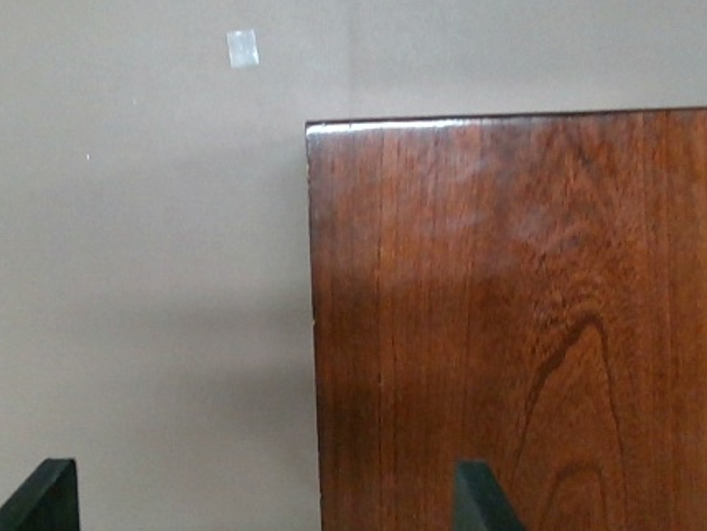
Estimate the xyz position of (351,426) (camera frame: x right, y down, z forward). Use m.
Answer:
(-0.002, 0.092, 0.375)

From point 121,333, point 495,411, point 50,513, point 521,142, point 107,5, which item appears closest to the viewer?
point 50,513

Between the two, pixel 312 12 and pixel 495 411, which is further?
pixel 312 12

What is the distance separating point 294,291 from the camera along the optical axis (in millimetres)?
571

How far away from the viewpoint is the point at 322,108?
1.791 ft

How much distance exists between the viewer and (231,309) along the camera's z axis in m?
0.572

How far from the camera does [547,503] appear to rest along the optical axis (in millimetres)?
389

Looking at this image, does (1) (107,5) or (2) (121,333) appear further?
(2) (121,333)

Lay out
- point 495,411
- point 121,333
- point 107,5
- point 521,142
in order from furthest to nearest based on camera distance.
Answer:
point 121,333
point 107,5
point 495,411
point 521,142

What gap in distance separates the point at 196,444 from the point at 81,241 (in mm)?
214

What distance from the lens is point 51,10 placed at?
52.0 cm

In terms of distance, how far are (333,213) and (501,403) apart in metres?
0.146

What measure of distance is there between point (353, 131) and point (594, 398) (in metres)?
0.205

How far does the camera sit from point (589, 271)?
366 millimetres

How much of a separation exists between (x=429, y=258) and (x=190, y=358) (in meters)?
0.302

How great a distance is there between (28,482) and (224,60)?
0.460m

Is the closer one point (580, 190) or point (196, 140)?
point (580, 190)

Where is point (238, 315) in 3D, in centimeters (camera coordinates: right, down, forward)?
(-10.5, 4.5, 57.3)

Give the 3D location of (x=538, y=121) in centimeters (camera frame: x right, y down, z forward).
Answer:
(10.0, -7.9, 35.2)

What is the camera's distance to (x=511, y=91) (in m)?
0.552

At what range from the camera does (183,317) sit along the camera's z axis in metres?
0.571

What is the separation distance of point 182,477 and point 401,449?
0.301m

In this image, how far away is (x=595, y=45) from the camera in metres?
0.548
